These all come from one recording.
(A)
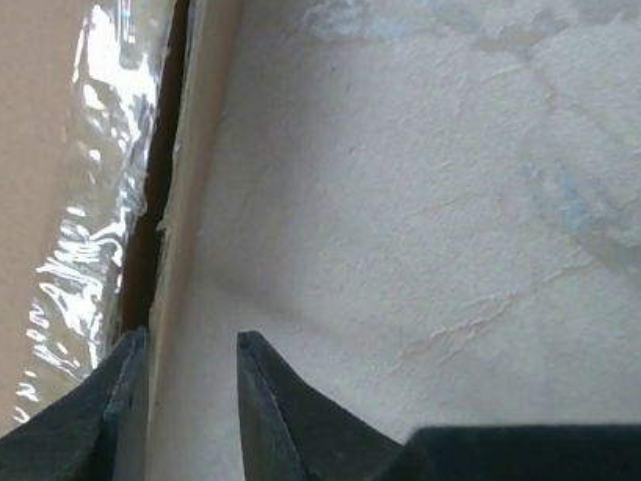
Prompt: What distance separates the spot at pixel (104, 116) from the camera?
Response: It's 0.143 m away.

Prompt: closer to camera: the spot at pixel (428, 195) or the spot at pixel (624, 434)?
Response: the spot at pixel (624, 434)

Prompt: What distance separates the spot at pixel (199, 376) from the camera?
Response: About 0.213 m.

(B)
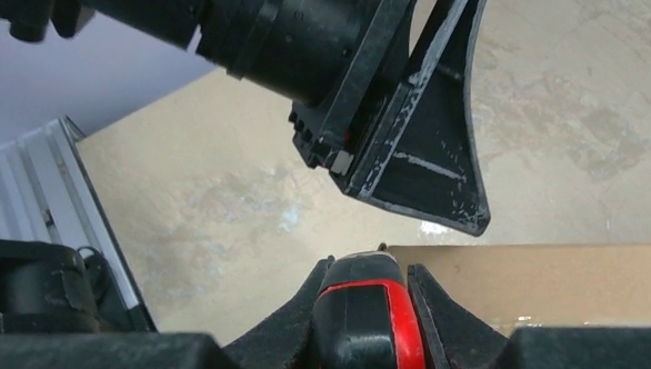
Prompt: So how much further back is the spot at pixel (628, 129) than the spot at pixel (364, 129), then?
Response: 0.264 m more distance.

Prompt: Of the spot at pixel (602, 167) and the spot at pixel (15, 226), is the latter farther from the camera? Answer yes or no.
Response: Yes.

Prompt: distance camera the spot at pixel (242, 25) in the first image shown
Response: Around 0.199 m.

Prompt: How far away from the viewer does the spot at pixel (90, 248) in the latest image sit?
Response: Depth: 0.485 m.

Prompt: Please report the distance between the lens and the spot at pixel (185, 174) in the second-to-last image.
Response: Estimated at 0.169 m.

